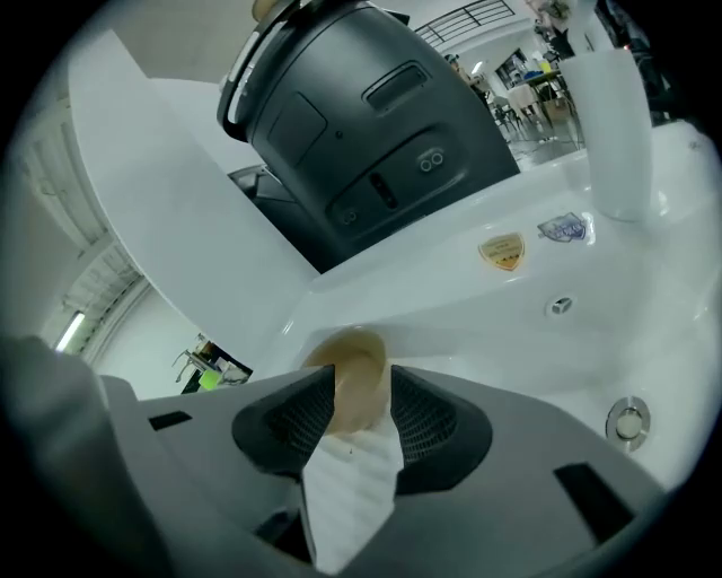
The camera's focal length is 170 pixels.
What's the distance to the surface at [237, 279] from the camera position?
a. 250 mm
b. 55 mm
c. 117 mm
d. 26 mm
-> a
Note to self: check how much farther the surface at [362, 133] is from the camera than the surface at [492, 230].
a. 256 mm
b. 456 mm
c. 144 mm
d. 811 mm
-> c
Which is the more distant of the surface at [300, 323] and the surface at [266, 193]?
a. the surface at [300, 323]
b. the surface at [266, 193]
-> b
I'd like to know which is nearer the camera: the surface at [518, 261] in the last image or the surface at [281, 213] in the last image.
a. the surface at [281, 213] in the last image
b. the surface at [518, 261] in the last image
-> b
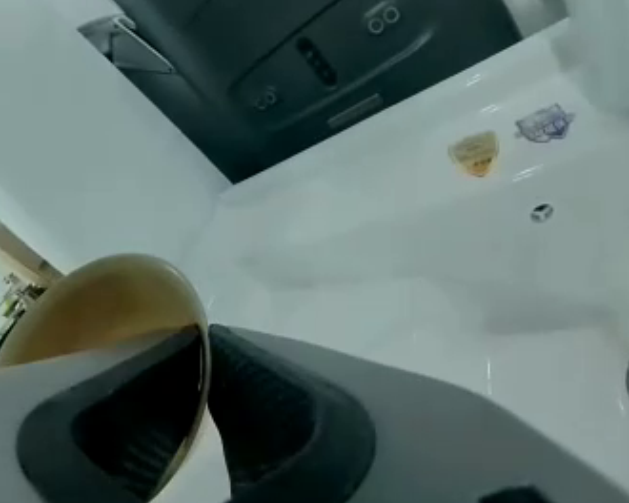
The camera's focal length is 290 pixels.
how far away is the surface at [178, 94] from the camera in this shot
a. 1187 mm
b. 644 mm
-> b
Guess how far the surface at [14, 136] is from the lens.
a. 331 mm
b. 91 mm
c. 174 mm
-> c
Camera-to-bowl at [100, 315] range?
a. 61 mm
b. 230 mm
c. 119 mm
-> c
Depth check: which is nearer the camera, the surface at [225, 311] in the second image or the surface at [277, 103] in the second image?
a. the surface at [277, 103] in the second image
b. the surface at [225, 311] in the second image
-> b
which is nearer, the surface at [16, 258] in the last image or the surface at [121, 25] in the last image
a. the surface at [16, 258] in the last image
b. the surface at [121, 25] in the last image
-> b
